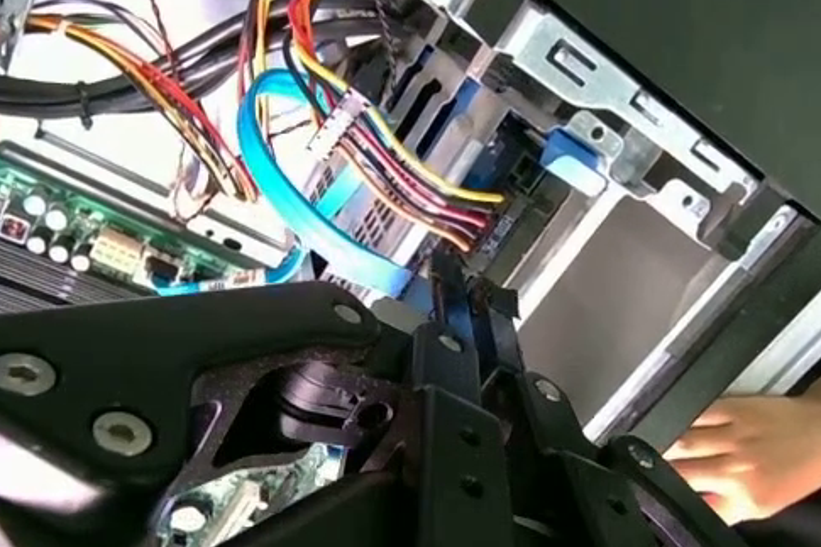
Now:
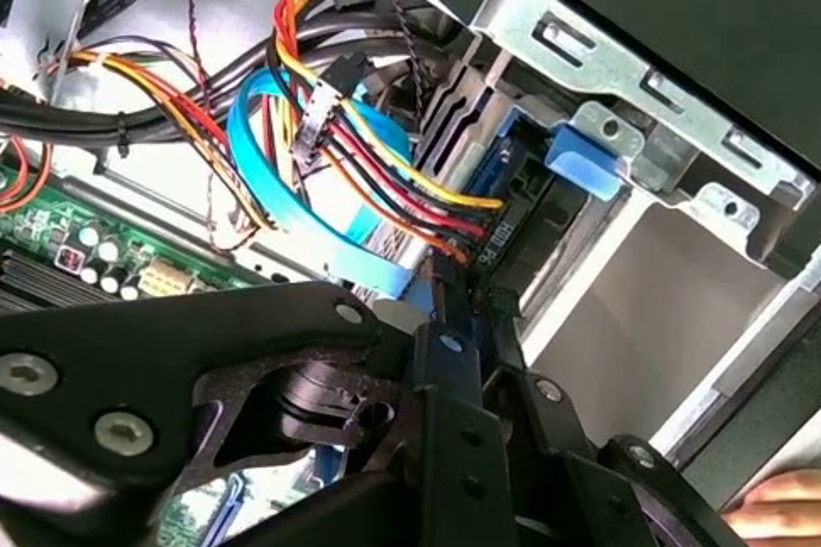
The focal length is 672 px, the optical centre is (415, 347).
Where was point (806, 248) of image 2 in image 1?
[747, 235]
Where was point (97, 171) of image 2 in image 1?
[37, 136]
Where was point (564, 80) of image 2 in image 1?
[569, 97]
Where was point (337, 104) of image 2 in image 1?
[364, 110]
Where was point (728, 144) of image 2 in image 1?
[695, 152]
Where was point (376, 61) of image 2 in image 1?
[349, 41]
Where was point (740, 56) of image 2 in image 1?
[713, 82]
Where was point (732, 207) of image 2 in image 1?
[688, 199]
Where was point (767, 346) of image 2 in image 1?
[711, 315]
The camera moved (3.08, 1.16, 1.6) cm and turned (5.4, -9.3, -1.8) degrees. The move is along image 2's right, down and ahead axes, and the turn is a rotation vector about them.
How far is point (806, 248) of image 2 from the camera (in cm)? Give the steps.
In image 1: (747, 235)
Lens distortion: small
Without the rotation = (747, 235) rotated by (-5.4, 9.3, 1.8) degrees = (894, 305)
Parallax in x = 894 - 806 = 88 px
Pixels from centre = 894 - 415 = 479 px
Depth = (focal length × move right - pixels from centre × move ahead) / parallax = (672 × 3.08 - 479 × 1.6) / 88 = (2069.76 - 766.4) / 88 = 1303.36 / 88 = 14.8 cm
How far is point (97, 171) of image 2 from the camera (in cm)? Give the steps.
In image 1: (37, 136)
Lens distortion: small
Without the rotation = (37, 136) rotated by (-5.4, 9.3, 1.8) degrees = (182, 207)
Parallax in x = 182 - 97 = 85 px
Pixels from centre = 182 - 415 = -233 px
Depth = (focal length × move right - pixels from centre × move ahead) / parallax = (672 × 3.08 - (-233) × 1.6) / 85 = (2069.76 - (-372.8)) / 85 = 2442.56 / 85 = 28.7 cm
